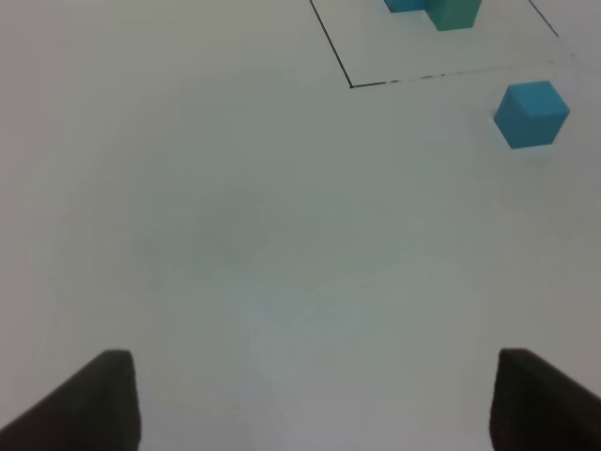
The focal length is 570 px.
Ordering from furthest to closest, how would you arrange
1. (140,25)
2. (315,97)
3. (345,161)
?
(140,25) → (315,97) → (345,161)

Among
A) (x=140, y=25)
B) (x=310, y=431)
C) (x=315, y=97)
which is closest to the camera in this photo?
(x=310, y=431)

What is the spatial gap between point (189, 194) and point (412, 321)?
19.1 cm

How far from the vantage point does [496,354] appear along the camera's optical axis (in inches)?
14.60

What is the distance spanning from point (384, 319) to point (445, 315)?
0.042 metres

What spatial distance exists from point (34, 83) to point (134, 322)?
0.860 feet

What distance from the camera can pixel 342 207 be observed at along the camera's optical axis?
0.439 meters

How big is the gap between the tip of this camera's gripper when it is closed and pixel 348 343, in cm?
25.0

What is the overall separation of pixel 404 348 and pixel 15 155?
1.072 ft

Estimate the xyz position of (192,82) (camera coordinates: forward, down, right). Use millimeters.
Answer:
(516, -133, -102)

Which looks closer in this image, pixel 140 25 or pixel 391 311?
pixel 391 311

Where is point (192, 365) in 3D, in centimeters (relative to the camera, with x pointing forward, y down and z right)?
(35.0, 8.4, -7.0)

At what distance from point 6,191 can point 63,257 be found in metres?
0.079

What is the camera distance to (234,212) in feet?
1.401

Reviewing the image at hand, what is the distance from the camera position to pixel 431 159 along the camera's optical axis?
1.569 feet

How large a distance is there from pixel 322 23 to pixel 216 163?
0.225 metres

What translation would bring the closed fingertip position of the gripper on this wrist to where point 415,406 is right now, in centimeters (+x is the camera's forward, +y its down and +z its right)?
(22.2, 7.7, 6.3)

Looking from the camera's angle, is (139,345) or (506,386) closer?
(506,386)

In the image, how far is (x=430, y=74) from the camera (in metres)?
0.549

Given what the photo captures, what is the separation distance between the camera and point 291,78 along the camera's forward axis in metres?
0.531

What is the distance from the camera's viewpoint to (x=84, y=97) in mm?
493

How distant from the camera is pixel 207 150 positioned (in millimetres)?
465

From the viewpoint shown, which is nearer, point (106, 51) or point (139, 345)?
point (139, 345)

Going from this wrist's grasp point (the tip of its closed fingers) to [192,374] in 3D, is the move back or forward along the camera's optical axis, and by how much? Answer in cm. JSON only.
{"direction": "forward", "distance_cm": 22.3}

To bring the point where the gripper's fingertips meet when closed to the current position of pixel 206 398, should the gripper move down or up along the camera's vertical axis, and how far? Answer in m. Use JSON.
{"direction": "down", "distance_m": 0.070}

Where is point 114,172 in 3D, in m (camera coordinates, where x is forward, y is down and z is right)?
(0.442, -0.044, -0.148)

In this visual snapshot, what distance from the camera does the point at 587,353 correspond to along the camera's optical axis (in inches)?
14.80
